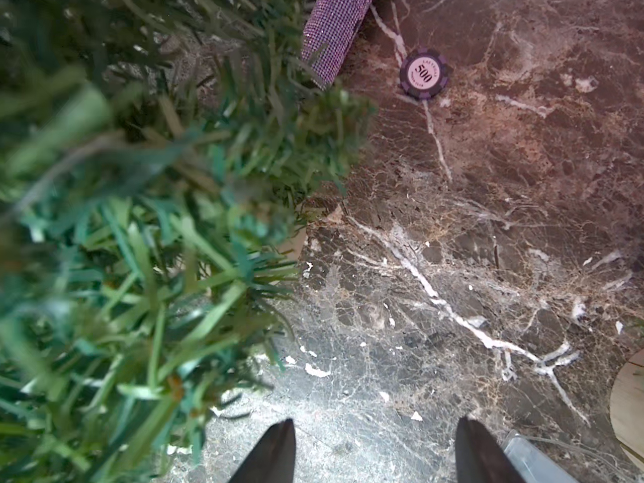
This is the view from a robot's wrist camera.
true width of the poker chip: 3.9 cm.
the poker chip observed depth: 28.3 cm.
